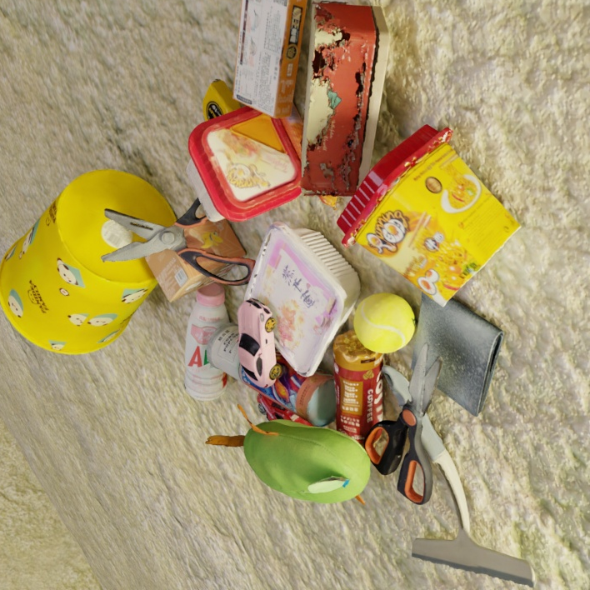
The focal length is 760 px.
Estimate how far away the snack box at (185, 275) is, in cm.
104.6
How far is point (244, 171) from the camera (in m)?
0.826
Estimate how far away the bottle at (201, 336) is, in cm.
115.2
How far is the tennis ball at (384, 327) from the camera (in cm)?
81.7
